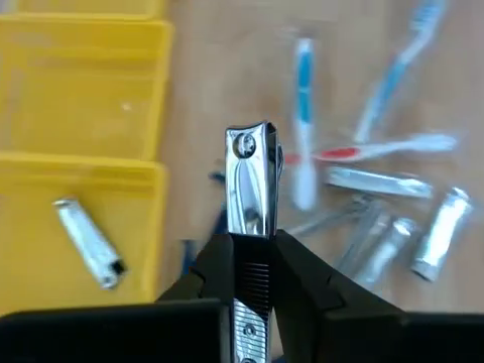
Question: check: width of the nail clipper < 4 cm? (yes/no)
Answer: Yes

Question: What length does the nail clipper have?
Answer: 7.7 cm

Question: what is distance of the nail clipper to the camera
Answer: 24.2 cm

